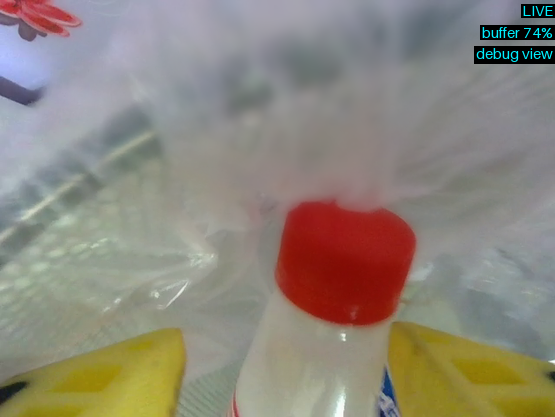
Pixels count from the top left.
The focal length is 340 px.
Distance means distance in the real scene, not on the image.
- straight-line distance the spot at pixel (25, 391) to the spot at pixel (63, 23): 42.4 centimetres
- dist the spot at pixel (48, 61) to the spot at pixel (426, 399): 51.3 centimetres
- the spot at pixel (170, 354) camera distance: 8.3 centimetres
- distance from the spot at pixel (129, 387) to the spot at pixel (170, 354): 2.0 centimetres
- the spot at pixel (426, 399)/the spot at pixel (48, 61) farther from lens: the spot at pixel (48, 61)
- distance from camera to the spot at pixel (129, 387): 6.3 centimetres
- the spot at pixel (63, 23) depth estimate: 36.1 centimetres
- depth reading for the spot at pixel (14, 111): 40.3 centimetres
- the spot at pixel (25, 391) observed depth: 6.2 centimetres
